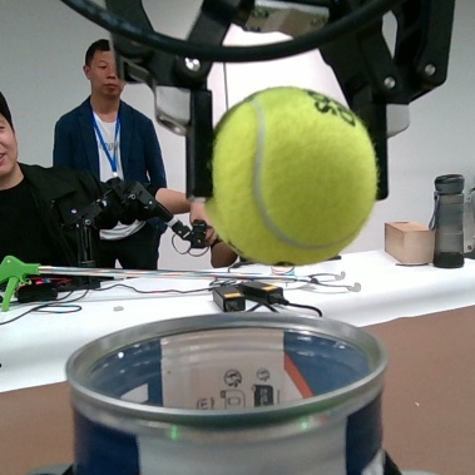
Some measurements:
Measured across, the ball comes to seven centimetres.
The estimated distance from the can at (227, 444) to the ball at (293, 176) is thirteen centimetres.
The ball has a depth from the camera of nineteen centimetres.
